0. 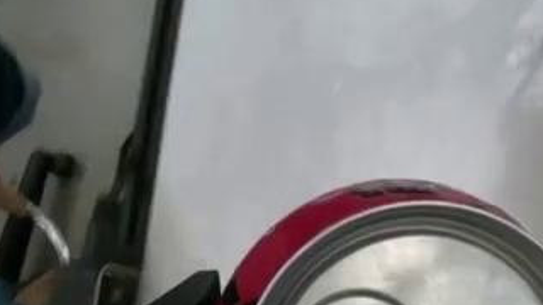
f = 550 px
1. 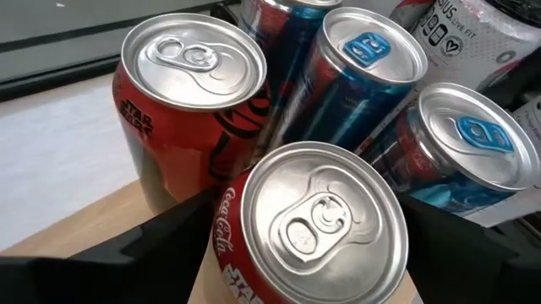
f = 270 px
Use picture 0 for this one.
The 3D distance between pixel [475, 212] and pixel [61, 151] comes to 1.245 m.
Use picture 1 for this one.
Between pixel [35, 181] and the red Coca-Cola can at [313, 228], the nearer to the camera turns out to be the red Coca-Cola can at [313, 228].
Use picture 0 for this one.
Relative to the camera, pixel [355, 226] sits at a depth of 0.078 m.
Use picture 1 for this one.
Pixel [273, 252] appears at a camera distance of 0.071 m.
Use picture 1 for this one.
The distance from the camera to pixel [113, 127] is 0.374 m.
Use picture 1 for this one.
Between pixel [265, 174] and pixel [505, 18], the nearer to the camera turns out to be pixel [265, 174].
